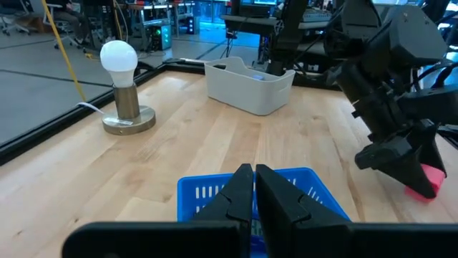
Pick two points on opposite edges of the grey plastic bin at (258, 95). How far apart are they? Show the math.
Physical size ~ 20.7 cm
Edge pixels: (206, 75), (288, 96)
Size in pixels = sqrt((288 - 206)**2 + (96 - 75)**2) = 85 px
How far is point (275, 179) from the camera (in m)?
0.087
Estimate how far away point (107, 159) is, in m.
0.355
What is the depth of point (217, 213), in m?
0.062
